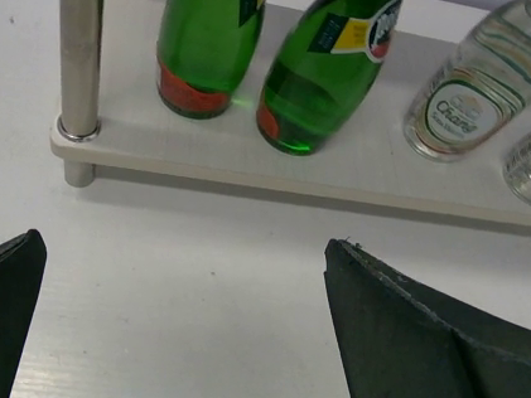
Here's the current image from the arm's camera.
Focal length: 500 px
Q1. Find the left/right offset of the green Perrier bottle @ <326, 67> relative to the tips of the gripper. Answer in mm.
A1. Right: 80 mm

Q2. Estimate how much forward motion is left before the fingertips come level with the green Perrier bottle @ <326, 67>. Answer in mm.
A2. Approx. 173 mm

